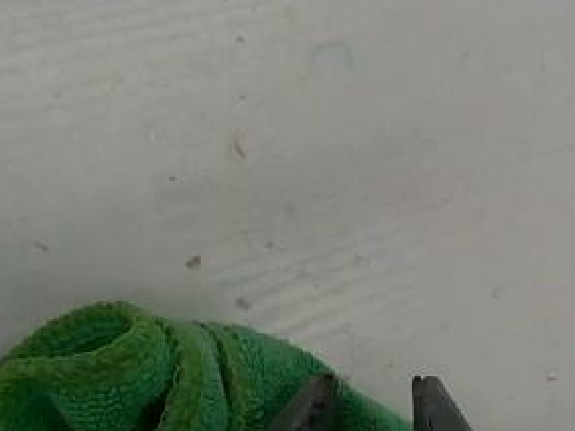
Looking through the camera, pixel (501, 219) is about 22.7 centimetres away.
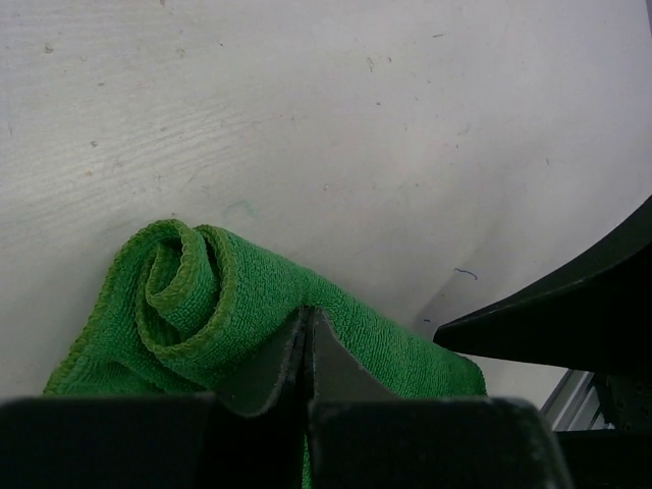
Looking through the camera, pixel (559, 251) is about 32.0 centimetres away.
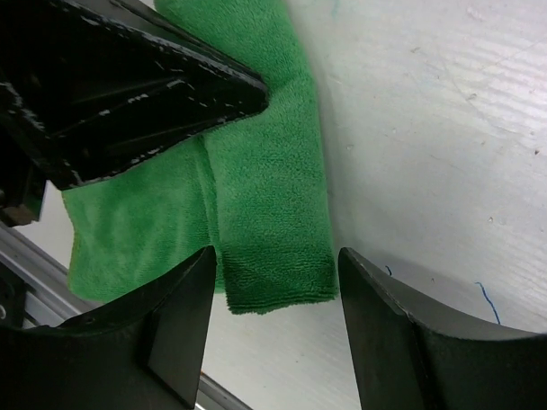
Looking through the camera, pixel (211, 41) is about 14.3 centimetres away.
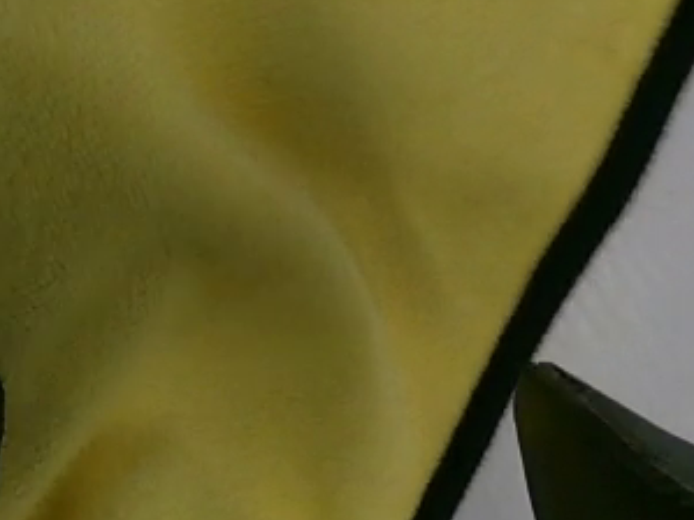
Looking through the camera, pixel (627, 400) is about 19.5 centimetres away.
